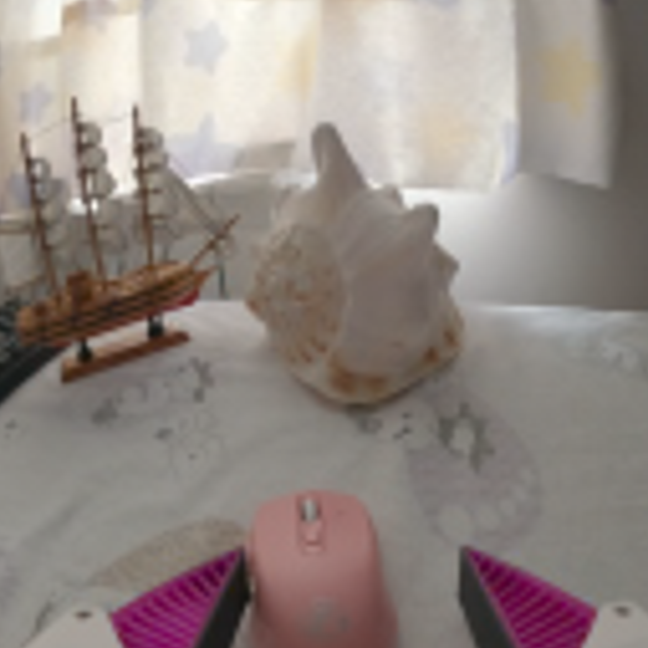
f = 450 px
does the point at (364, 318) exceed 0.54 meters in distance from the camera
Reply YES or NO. NO
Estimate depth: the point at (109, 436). 0.295 meters
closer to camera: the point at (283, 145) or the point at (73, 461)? The point at (73, 461)
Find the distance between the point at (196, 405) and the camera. 0.327 meters
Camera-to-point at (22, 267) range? 0.307 meters
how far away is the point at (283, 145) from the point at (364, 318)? 0.429 meters
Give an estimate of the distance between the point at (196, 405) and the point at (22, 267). 0.193 meters
